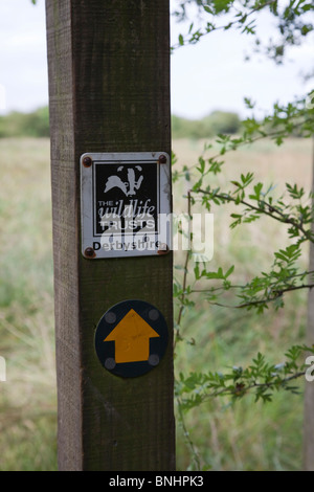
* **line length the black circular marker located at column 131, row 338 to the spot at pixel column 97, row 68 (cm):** 26.5
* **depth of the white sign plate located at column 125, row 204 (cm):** 90.8
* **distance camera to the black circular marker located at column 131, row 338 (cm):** 92.6
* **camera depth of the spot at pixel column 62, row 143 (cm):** 92.4
